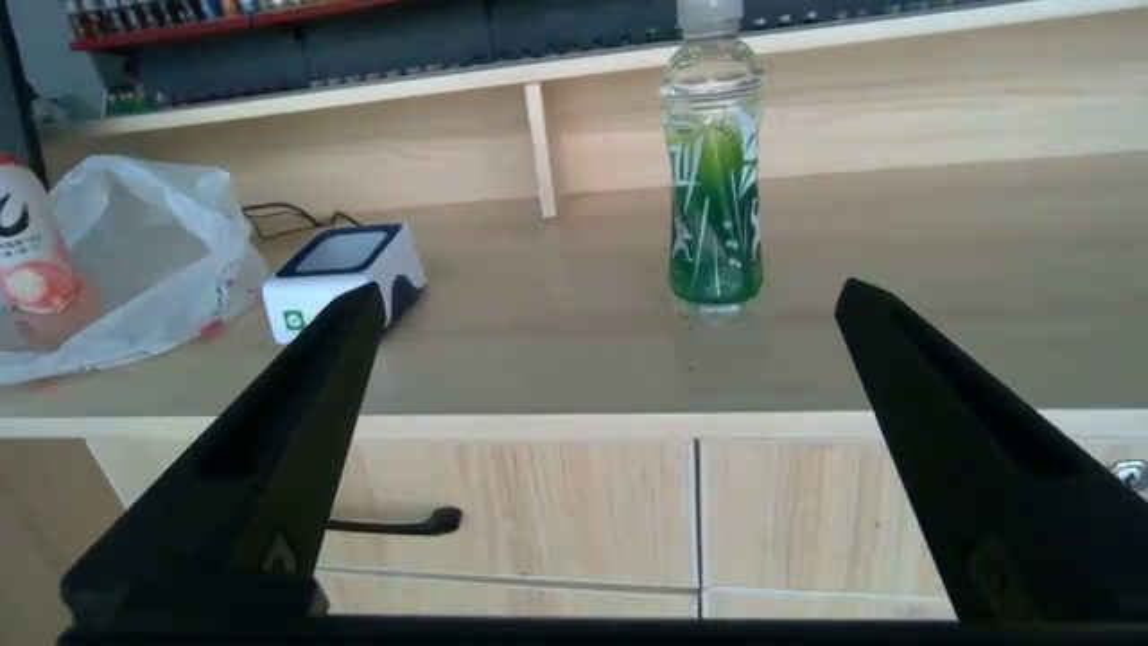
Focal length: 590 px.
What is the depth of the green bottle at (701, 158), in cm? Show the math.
Actual size: about 5.8 cm
Edge pixels: (669, 158), (757, 158)
Apparent size = 757 - 669 = 88 px
Distance from the camera = focal length * actual size / apparent size = 590 * 5.8 / 88 = 38.9 cm
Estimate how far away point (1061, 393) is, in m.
0.340
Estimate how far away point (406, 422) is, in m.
0.381
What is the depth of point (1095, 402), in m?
0.330
